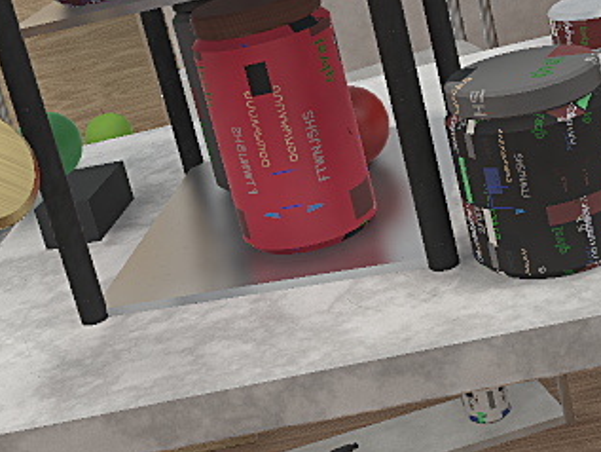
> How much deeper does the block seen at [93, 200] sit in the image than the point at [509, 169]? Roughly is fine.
25 centimeters
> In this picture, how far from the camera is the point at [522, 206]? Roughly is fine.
64 centimeters
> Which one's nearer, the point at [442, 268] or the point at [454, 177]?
the point at [442, 268]
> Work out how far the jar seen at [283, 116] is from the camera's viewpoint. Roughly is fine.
72 centimeters
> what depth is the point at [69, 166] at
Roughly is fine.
105 centimeters
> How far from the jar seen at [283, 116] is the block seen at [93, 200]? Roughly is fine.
22 centimeters
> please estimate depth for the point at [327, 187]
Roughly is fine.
74 centimeters
